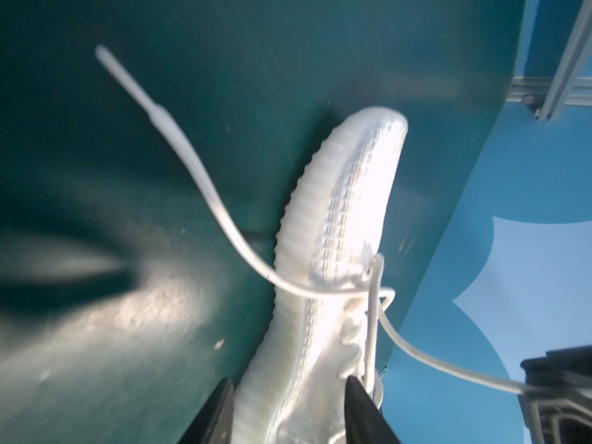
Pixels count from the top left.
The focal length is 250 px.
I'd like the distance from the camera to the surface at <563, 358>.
0.123 m
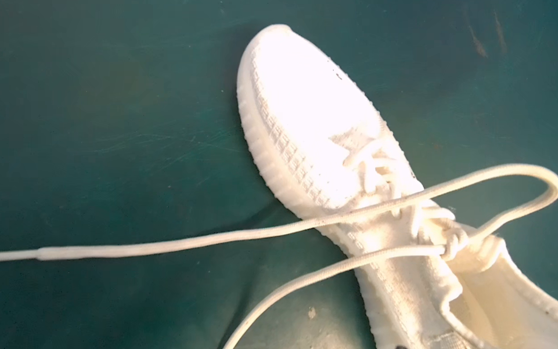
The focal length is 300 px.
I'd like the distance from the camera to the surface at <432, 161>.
0.237 m
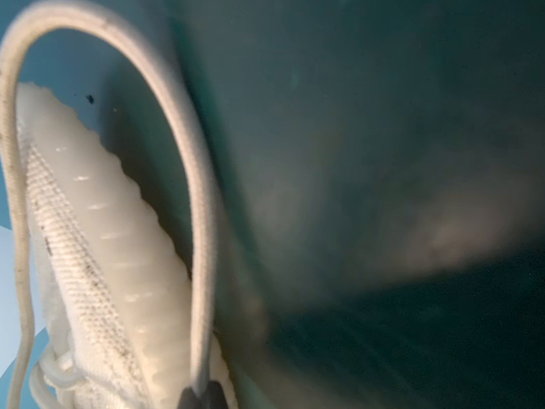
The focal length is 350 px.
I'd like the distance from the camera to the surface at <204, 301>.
0.081 m
